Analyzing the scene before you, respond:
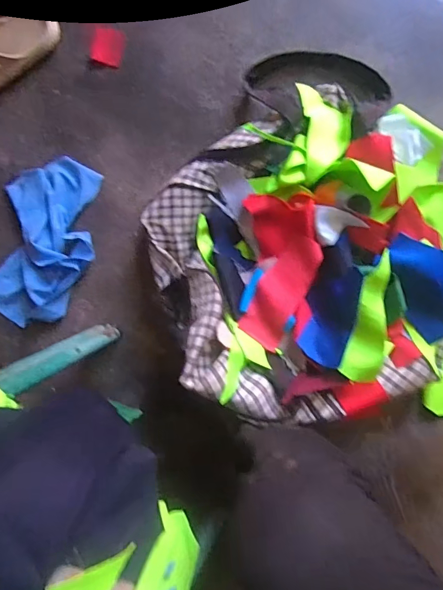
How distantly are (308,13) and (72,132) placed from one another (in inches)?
17.20

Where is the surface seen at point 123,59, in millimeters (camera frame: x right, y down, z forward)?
(-169, -407, 699)

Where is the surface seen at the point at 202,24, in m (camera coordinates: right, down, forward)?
(-0.032, -0.454, 0.682)

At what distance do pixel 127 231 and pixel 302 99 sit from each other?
0.347m

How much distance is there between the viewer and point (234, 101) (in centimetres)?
66.5

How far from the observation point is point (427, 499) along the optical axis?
63.8 cm

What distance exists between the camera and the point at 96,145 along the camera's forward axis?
2.292ft

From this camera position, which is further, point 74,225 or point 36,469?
point 74,225

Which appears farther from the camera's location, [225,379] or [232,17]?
[232,17]

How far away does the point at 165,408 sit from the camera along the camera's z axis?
0.689 meters

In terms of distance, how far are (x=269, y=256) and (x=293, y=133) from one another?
185 millimetres

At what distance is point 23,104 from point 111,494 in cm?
69.1

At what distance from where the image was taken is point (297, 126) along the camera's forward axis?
59.7cm

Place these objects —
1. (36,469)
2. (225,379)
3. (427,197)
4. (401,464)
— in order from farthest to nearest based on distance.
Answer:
(401,464) → (427,197) → (225,379) → (36,469)

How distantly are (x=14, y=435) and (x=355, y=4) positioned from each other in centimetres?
76.0

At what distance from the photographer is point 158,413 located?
0.683 meters

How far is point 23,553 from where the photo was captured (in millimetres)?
231

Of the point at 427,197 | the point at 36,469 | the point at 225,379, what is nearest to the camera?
the point at 36,469

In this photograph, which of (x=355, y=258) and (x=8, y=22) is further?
(x=8, y=22)

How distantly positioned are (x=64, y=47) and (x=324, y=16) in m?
0.442

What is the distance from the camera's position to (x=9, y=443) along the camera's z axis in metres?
0.270

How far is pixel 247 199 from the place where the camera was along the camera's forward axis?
60.3 centimetres

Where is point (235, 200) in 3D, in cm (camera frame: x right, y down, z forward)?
(2.2, -14.6, 62.5)
